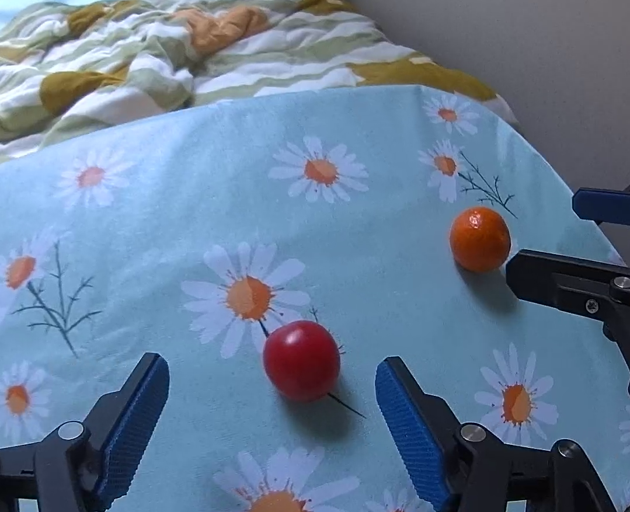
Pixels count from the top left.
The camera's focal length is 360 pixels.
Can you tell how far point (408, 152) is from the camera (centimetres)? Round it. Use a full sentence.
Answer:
Seen from the camera, point (408, 152) lies at a depth of 25 centimetres.
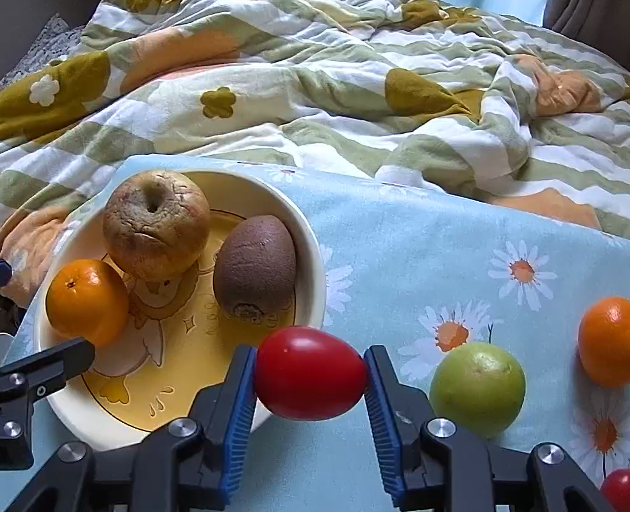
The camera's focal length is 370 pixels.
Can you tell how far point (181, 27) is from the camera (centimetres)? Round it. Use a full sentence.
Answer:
Seen from the camera, point (181, 27) lies at a depth of 66 centimetres.
